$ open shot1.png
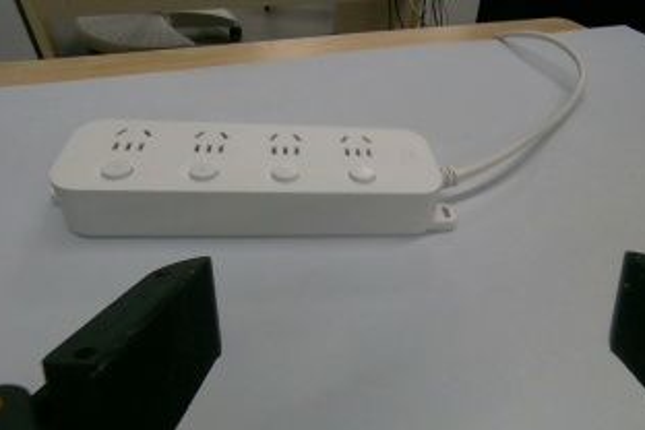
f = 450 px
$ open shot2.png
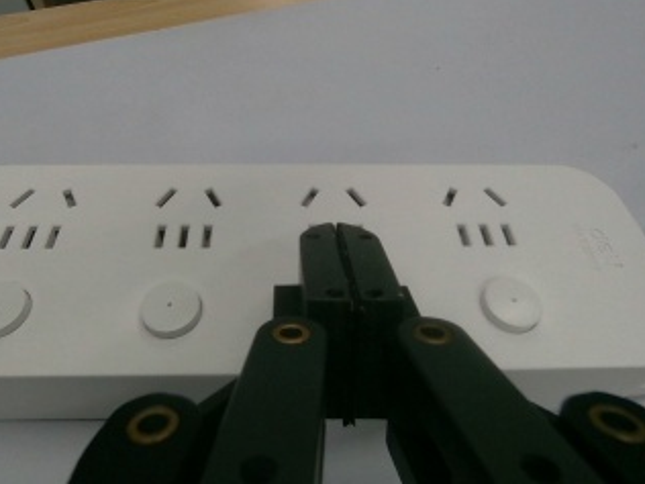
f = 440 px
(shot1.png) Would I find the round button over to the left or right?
Left

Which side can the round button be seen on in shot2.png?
Right

